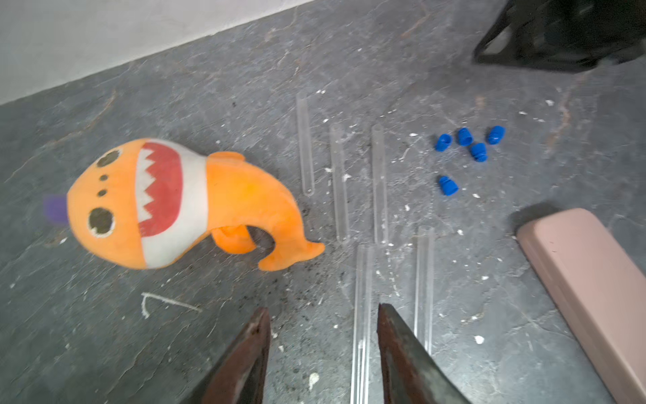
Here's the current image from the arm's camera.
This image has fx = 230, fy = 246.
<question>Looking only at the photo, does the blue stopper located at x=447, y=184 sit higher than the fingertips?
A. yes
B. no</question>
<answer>A. yes</answer>
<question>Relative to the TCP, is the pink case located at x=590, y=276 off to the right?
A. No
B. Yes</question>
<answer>B. Yes</answer>
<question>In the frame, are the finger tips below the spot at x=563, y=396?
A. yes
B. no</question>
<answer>B. no</answer>
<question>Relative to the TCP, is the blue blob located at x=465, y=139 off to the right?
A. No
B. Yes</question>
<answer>B. Yes</answer>
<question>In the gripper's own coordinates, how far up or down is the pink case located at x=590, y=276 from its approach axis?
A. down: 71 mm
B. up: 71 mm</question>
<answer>A. down: 71 mm</answer>
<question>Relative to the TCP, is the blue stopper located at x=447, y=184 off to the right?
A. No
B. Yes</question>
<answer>B. Yes</answer>
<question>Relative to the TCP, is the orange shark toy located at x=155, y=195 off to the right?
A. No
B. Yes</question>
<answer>A. No</answer>
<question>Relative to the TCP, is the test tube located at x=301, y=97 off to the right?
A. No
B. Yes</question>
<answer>A. No</answer>
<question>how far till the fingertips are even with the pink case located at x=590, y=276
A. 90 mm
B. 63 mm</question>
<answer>A. 90 mm</answer>
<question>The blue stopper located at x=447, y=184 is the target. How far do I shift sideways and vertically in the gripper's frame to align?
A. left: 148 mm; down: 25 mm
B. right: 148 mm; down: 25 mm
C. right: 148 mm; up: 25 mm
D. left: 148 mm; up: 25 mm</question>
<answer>B. right: 148 mm; down: 25 mm</answer>
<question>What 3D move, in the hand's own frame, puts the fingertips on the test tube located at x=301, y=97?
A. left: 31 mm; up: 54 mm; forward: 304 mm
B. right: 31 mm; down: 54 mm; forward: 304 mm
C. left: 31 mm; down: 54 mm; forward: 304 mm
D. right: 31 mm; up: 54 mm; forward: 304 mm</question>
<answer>A. left: 31 mm; up: 54 mm; forward: 304 mm</answer>
